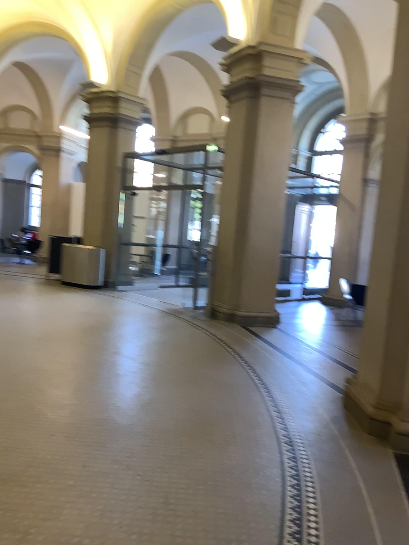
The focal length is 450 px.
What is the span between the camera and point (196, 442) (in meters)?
3.27

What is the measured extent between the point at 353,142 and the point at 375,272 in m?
1.34

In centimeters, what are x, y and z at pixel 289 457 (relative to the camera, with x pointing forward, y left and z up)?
(318, -61, -135)

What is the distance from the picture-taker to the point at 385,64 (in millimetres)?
3980

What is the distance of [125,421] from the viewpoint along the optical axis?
3535 mm

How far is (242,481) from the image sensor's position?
2822 millimetres

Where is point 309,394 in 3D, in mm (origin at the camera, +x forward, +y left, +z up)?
(4449, -1034, -1252)

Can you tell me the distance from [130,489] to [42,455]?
68 cm

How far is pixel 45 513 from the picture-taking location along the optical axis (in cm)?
237

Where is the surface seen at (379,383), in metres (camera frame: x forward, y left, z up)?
(3.76, -1.46, -0.97)

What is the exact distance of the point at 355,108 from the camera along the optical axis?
4.21m

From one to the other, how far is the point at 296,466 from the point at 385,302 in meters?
1.46

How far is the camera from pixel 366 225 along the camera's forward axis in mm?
4086

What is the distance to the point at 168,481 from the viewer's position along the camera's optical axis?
9.04ft

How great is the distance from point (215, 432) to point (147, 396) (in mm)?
874

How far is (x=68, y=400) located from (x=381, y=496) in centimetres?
250

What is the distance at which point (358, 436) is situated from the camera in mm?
3602
